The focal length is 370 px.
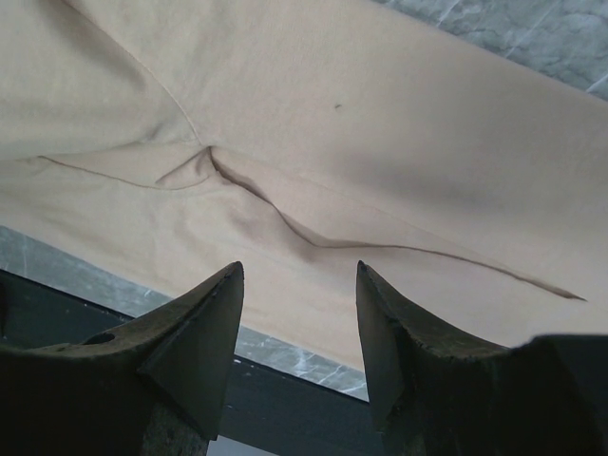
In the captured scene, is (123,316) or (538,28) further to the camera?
(123,316)

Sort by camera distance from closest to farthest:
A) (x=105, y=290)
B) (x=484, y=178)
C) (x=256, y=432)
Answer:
(x=484, y=178), (x=105, y=290), (x=256, y=432)

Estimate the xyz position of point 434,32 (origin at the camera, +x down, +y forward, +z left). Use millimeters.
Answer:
(-90, 172, -57)

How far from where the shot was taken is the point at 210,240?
0.830 feet

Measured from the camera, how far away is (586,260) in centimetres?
22.0

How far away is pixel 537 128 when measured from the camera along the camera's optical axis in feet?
0.613

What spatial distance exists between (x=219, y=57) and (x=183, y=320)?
0.486 ft

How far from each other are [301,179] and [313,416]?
0.232 m

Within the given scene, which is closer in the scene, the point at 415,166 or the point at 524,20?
the point at 524,20

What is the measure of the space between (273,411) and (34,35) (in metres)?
0.328

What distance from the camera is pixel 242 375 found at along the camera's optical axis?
0.326m

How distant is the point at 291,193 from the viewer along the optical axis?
228 millimetres

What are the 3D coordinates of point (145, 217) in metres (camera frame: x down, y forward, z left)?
(-0.006, 0.250, 0.111)

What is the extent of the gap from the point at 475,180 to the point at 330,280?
0.112m

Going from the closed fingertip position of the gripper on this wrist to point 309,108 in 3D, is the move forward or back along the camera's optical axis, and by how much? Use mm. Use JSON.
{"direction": "forward", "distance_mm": 47}

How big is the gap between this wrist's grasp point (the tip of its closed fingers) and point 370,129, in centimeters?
9.3

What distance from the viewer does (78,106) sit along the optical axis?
20.4 cm

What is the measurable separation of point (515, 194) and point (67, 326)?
1.209ft

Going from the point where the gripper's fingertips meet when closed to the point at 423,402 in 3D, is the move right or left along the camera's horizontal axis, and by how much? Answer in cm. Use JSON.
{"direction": "right", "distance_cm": 2.3}

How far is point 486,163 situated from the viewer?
19.9 centimetres

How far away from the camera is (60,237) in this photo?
0.911 feet

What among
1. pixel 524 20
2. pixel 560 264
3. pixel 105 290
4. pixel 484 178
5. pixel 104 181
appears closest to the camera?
pixel 524 20

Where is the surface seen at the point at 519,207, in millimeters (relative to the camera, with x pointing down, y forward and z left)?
(-10, 209, -117)

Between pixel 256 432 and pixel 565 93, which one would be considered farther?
pixel 256 432

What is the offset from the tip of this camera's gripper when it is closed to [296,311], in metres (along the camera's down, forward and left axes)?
(0.044, 0.126, 0.006)

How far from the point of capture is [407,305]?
100mm

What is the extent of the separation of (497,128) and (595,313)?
0.477 ft
